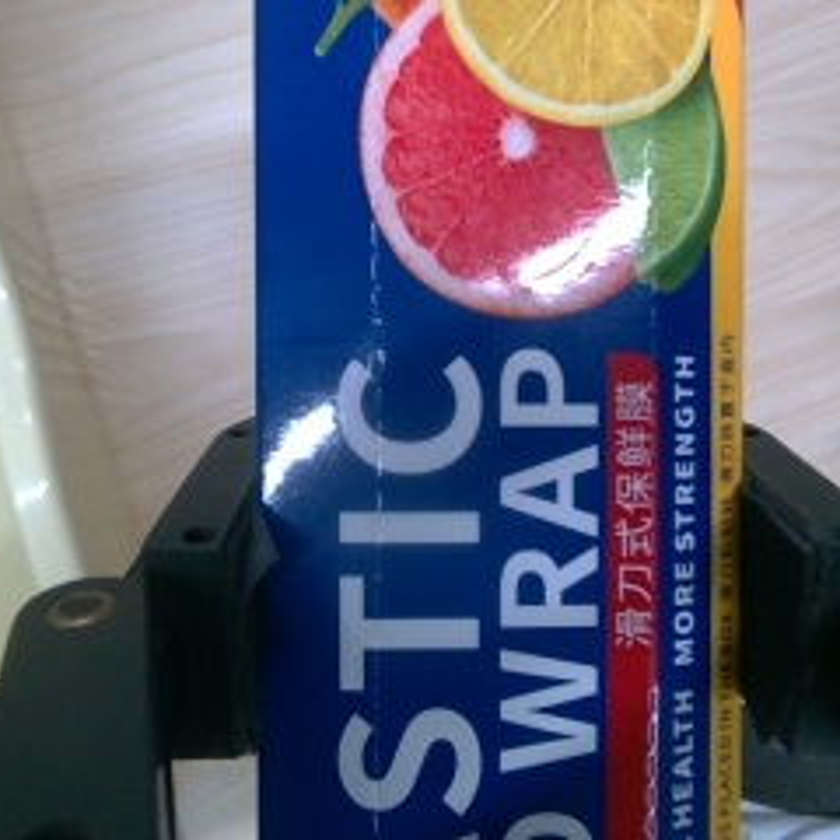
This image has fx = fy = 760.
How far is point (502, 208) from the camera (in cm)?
8.5
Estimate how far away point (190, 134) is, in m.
0.309
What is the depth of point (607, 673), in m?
0.085
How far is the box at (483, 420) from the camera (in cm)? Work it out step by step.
Actual size ≈ 5.5 cm
Edges: (257, 420), (740, 420)
Apparent size = 740 - 257 = 483 px
Distance = focal length × actual size / apparent size = 760 × 5.5 / 483 = 8.7 cm
